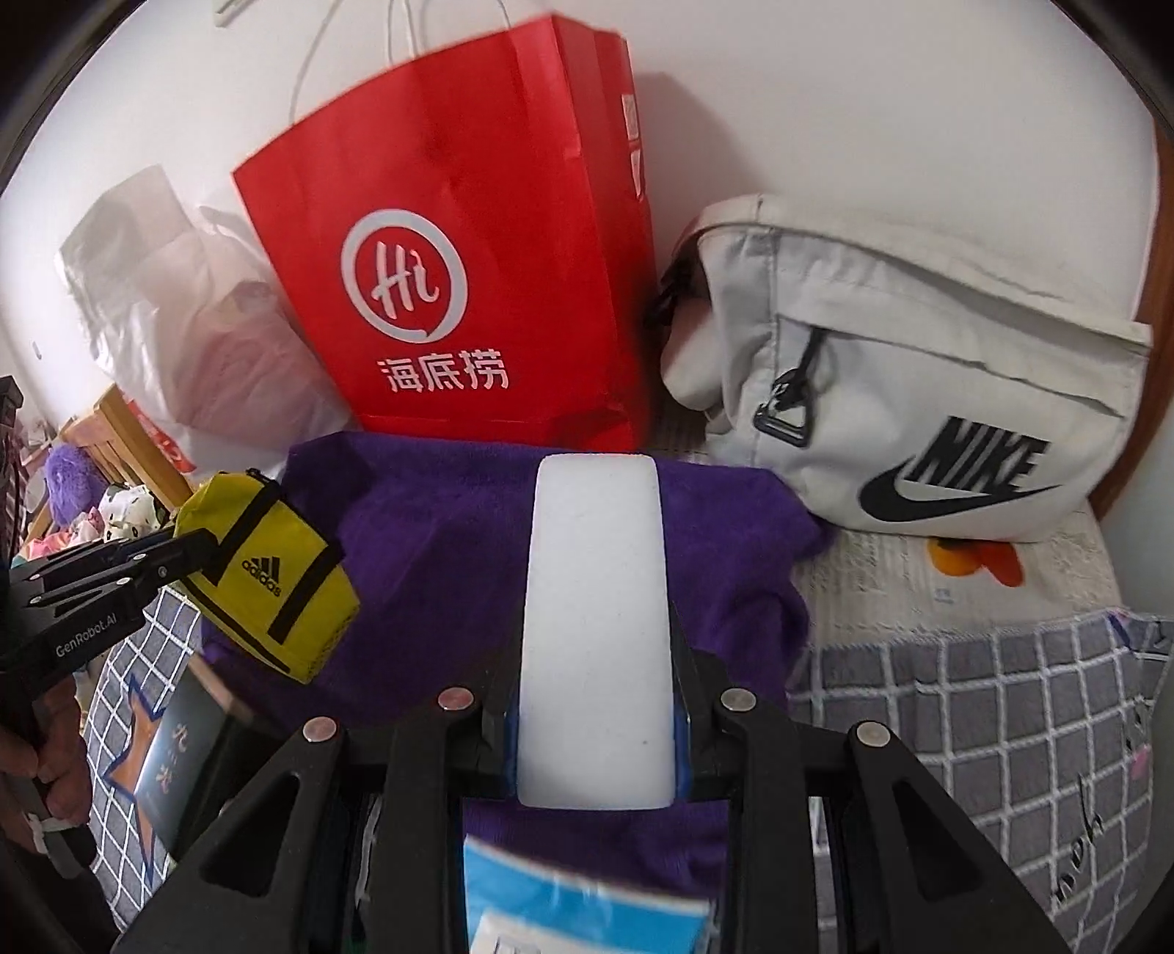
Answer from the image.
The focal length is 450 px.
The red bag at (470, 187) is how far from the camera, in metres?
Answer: around 0.166 metres
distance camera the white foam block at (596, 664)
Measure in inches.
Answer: around 3.3 inches
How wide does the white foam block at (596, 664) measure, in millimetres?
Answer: around 30 millimetres
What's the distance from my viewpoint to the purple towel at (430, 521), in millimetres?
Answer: around 297 millimetres
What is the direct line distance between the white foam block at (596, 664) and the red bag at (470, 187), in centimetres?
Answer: around 20.2 centimetres
